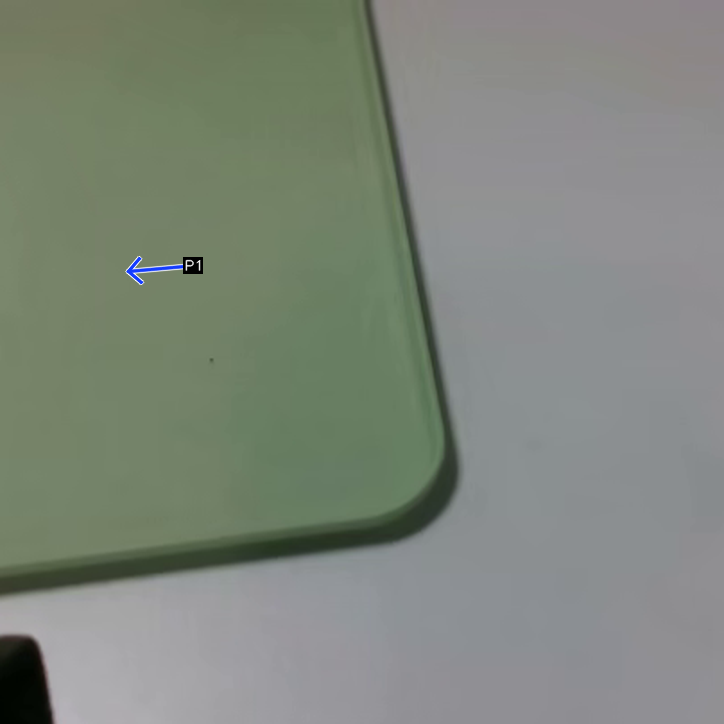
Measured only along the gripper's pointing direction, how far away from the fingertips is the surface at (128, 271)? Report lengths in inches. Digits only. 13.3
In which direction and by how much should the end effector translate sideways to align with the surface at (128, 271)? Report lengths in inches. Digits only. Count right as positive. -5.4
